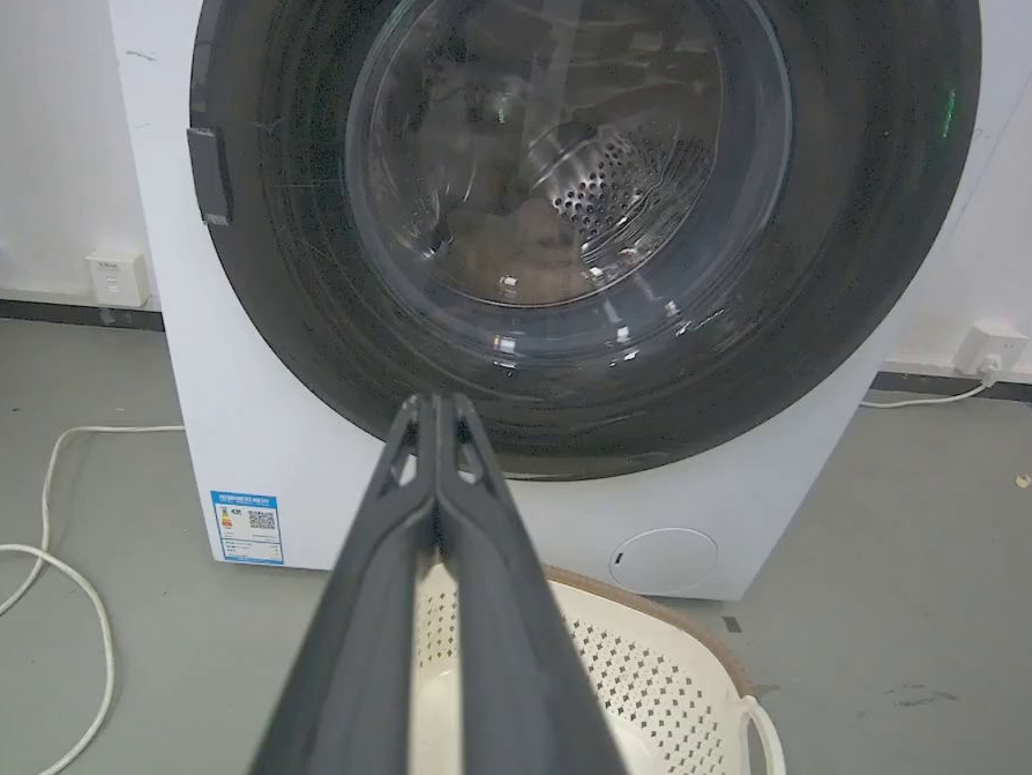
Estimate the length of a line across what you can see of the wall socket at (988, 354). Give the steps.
Actual size: about 10.9 cm
Endpoints: (978, 375), (1003, 323)
Size in pixels = sqrt((1003 - 978)^2 + (375 - 323)^2) = 58 px
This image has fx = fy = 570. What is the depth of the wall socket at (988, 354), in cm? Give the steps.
Depth = focal length * actual size / size in pixels = 570 * 10.9 / 58 = 107.1 cm
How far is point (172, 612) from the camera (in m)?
0.624
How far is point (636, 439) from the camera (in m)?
0.466
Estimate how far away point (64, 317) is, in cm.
112.8
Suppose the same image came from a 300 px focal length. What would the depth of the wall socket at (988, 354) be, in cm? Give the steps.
Depth = focal length * actual size / size in pixels = 300 * 10.9 / 58 = 56.4 cm
